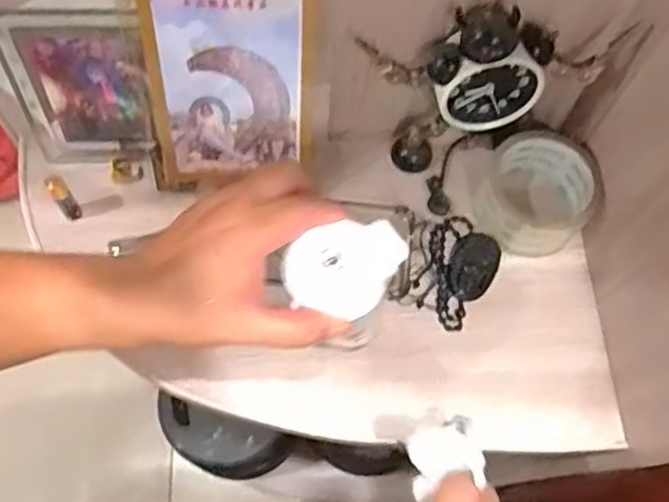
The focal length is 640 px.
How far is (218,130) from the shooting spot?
1.616ft

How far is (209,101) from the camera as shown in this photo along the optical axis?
1.564 ft

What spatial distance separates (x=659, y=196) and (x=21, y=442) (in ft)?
4.060

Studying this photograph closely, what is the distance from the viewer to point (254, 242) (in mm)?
333

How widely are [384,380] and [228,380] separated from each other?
0.386ft

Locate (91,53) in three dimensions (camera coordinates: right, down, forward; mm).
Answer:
(-173, -140, 461)

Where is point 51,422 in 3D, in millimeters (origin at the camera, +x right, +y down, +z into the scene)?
(-569, 344, 1253)

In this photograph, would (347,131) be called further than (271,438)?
No

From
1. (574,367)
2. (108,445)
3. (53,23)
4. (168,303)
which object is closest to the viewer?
(168,303)

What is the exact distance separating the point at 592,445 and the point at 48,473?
3.580 ft

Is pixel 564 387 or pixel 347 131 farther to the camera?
pixel 347 131

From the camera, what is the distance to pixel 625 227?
0.477 metres

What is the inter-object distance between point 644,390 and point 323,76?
0.332 meters

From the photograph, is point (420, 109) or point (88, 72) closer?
point (88, 72)

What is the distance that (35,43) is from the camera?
0.454 m

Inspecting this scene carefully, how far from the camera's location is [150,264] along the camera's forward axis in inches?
13.21

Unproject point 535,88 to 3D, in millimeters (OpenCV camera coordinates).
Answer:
(148, -119, 484)

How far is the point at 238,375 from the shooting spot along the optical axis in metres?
0.470

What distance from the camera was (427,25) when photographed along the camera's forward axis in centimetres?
47.1

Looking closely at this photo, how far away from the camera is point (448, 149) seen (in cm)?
56.8

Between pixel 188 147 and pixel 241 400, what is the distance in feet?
0.655

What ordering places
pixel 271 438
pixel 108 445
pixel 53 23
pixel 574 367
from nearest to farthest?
pixel 53 23, pixel 574 367, pixel 271 438, pixel 108 445

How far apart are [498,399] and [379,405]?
0.296 feet
